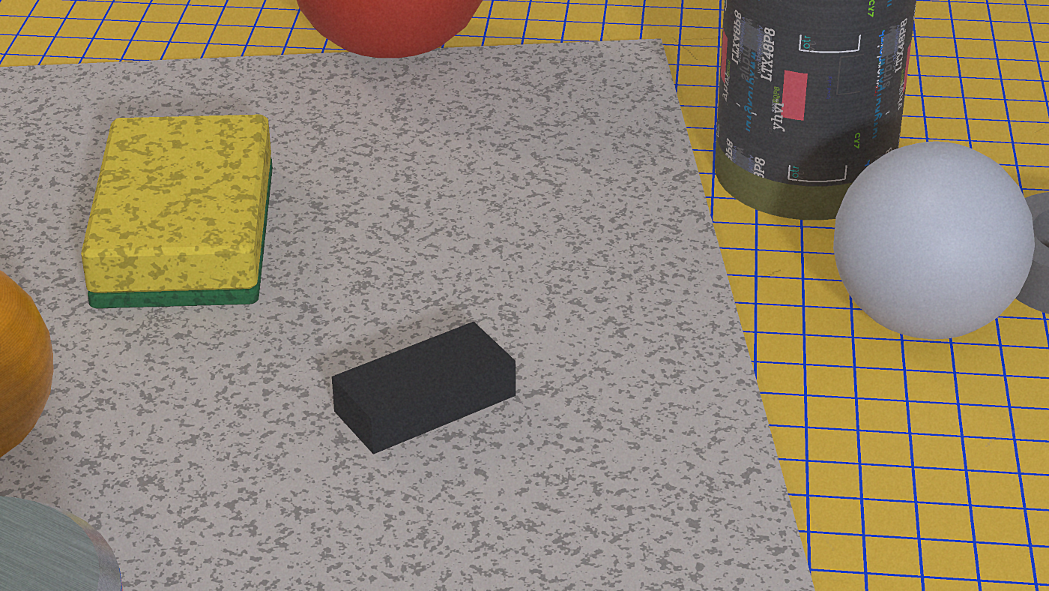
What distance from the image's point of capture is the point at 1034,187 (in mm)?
782

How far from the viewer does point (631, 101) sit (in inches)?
32.71

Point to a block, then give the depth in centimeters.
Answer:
(423, 387), 65.8 centimeters

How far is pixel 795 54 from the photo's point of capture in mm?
726

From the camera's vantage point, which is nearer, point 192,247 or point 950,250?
point 950,250

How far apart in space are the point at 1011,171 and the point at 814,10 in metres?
0.13

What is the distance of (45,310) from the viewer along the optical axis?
71.7 centimetres

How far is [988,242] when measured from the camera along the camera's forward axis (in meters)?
0.66

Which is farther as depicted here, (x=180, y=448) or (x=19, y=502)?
(x=180, y=448)

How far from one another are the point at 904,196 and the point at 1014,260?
0.139 ft

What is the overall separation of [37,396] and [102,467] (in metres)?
0.03

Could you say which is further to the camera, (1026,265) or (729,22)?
(729,22)

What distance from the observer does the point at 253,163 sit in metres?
0.75

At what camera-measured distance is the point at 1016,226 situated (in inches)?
26.38

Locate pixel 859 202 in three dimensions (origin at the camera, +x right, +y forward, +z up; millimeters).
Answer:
(111, 680, 31)

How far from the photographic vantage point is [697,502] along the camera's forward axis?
63.5cm

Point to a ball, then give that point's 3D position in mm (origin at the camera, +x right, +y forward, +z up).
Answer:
(933,240), at (132, 662, 18)

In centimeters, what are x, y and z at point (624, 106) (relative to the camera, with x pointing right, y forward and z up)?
(4.0, 82.8, 7.6)

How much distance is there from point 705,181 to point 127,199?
0.22 meters
